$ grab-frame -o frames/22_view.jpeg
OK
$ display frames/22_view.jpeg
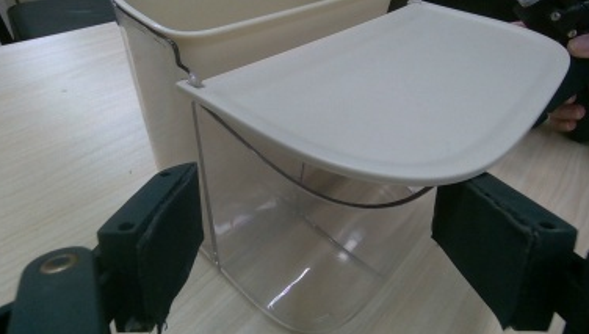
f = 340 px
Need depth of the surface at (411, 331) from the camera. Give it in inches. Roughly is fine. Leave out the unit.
7
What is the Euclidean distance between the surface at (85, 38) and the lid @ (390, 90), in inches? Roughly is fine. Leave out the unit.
17
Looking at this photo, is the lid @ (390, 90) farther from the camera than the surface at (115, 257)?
yes
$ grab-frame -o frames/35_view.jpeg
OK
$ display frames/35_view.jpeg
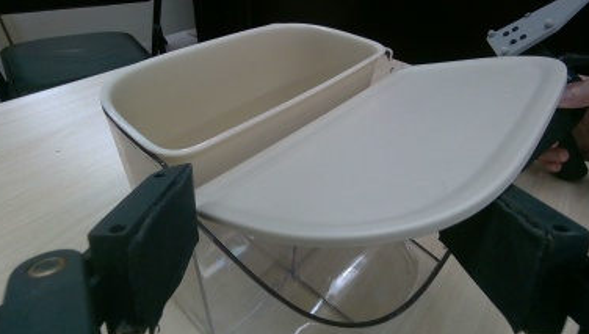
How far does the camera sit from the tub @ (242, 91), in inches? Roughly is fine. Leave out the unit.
9
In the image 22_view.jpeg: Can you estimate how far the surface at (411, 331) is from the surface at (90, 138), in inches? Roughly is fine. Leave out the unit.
11
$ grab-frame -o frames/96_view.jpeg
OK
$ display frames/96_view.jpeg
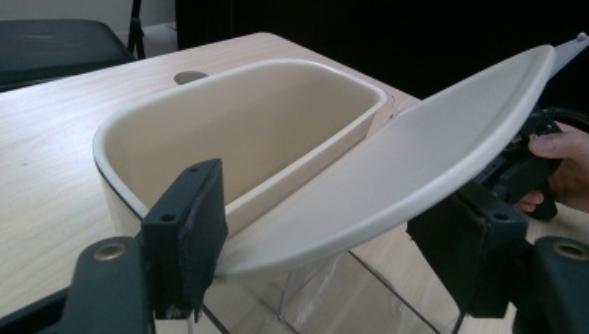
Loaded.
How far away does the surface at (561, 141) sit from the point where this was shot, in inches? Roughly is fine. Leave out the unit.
11
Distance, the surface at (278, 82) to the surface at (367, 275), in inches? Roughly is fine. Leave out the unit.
6
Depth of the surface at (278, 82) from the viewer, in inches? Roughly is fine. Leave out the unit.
9
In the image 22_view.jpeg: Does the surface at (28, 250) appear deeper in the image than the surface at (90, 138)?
no
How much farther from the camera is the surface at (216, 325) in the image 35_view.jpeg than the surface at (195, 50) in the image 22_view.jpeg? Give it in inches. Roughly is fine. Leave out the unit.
4
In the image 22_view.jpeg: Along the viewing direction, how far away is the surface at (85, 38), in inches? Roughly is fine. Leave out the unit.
16
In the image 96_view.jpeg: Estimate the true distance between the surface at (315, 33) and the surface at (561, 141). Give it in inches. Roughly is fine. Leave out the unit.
32
